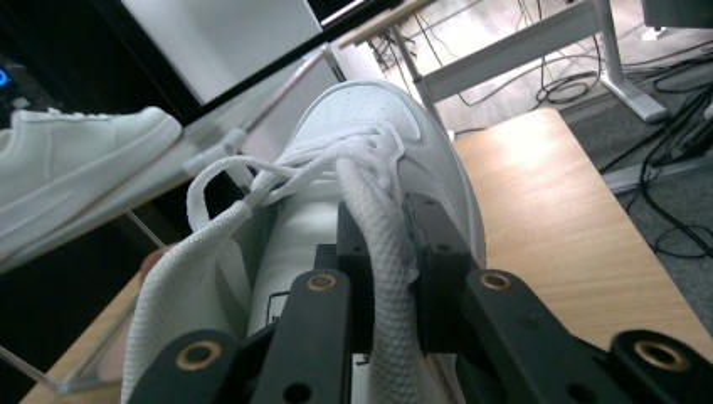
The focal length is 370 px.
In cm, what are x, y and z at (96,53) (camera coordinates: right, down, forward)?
(-99.4, -56.8, 139.4)

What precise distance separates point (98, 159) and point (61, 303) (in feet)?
3.740

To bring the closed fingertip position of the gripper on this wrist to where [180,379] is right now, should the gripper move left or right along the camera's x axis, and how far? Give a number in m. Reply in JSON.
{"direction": "left", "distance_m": 0.033}

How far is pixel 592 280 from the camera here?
0.241 meters

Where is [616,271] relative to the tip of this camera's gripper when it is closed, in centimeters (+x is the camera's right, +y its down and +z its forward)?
(16.2, 4.0, 12.6)

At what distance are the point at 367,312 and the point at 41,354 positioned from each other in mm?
1490

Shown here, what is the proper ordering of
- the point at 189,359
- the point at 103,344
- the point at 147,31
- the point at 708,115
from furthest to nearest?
the point at 147,31 → the point at 708,115 → the point at 103,344 → the point at 189,359

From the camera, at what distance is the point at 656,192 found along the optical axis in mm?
1039

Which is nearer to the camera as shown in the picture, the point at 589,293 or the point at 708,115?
the point at 589,293

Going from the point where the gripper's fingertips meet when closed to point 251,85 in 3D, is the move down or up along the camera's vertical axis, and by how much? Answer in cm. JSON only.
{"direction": "up", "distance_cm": 38.8}

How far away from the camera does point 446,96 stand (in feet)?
5.726

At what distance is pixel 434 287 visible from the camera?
75 millimetres

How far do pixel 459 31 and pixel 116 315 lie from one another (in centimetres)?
195.6

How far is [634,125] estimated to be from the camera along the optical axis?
1.305 m

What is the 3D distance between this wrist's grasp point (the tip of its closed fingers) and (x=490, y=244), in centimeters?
23.0

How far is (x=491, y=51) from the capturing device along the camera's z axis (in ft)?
5.229

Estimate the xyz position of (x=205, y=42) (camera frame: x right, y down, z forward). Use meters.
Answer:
(-0.698, -0.738, 1.700)

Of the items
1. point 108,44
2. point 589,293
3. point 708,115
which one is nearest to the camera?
point 589,293

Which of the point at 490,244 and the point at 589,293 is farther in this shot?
the point at 490,244

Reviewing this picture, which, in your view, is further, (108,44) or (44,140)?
(108,44)

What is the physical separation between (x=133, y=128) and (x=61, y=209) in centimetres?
13.4

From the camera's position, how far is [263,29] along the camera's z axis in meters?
1.628

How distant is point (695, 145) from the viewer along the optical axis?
103.6 centimetres

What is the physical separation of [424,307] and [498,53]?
1766mm

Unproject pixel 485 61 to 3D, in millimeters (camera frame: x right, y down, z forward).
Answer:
(579, -621, 1624)

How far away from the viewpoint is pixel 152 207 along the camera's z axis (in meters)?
1.582

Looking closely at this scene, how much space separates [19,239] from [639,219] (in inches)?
50.54
